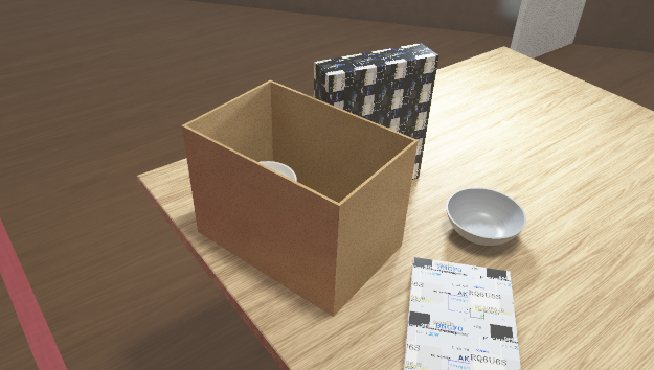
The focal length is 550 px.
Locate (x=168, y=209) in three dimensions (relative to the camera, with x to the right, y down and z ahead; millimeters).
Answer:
(-292, 45, 1026)

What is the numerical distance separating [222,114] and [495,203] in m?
0.521

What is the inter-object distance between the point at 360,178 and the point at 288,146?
0.163 meters

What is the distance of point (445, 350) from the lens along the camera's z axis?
2.483 feet

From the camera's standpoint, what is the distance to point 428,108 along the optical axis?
102.3 centimetres

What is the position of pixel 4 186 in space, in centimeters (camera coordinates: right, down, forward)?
(-128.1, 0.6, 221.1)

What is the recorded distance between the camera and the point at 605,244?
3.234 ft

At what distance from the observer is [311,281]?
83.1 cm

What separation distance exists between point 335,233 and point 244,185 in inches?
6.62

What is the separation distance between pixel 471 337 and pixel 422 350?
0.077 meters

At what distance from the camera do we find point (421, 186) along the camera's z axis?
1103 millimetres

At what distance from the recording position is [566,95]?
1.429 meters

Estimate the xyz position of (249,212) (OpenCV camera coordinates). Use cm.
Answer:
(-11.8, 4.2, 84.5)

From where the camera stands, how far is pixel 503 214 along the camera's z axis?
1.013m

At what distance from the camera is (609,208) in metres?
1.066

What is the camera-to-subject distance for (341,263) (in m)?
0.785
